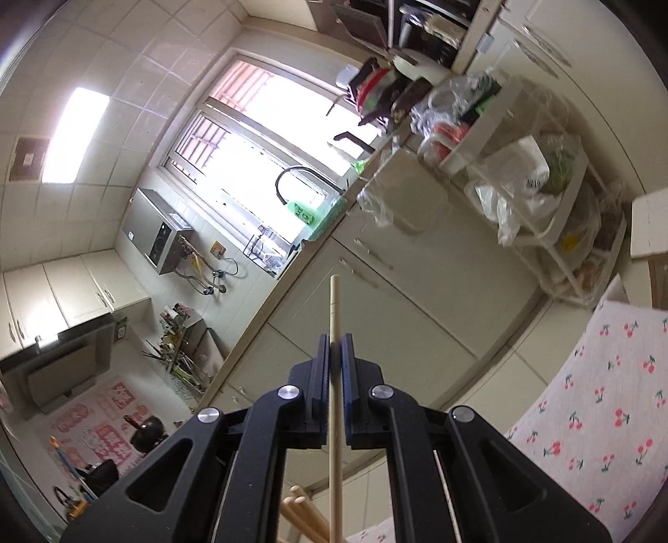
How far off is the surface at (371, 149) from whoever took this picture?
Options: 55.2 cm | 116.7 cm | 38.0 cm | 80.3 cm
116.7 cm
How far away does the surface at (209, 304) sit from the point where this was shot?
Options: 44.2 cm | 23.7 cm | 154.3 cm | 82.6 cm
154.3 cm
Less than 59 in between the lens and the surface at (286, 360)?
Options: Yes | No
Yes
